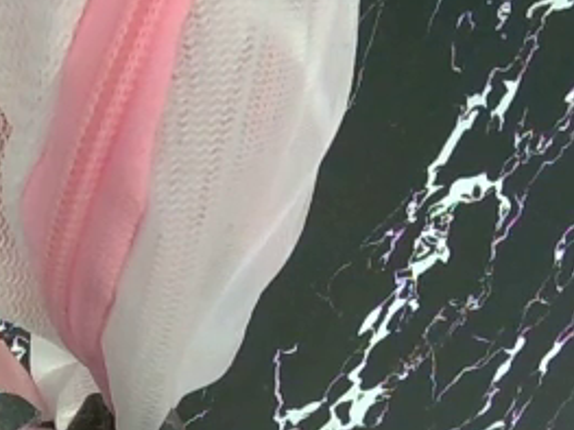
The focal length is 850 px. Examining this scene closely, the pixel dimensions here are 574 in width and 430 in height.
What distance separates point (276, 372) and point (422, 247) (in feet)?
0.266

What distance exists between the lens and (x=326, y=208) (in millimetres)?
330

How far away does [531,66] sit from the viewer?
353 mm

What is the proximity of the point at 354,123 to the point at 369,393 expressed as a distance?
15.1 centimetres

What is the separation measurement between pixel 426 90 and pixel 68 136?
222mm

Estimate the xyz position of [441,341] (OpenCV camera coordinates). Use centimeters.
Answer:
(7.3, 6.1, 41.9)

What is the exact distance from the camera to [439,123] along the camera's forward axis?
34.2cm

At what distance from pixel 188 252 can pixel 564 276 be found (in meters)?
0.348

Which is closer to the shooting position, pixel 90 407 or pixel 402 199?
pixel 90 407

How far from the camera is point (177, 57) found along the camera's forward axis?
5.00 inches

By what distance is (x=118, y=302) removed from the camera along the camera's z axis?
0.419 ft

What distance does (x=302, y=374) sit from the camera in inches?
14.79

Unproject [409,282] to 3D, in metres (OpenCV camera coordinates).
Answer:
(0.052, 0.030, 0.382)

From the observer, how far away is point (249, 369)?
0.355 meters

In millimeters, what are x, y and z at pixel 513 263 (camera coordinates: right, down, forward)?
(104, 23, 416)

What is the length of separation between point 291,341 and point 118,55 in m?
0.250

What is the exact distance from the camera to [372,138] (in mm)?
326

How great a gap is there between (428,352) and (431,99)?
13.9 centimetres

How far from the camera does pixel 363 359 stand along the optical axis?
39.3 centimetres
